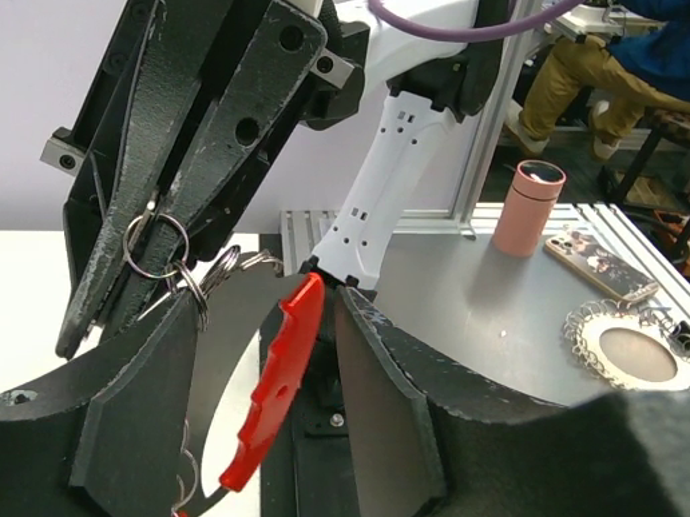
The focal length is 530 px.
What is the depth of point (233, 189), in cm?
19.2
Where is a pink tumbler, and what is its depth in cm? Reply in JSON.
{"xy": [539, 182], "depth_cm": 71.8}
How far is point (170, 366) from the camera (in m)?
0.111
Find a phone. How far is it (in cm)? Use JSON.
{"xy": [578, 250], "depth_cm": 78.7}
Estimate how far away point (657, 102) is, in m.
1.592
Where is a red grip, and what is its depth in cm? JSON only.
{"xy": [289, 353], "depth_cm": 21.7}
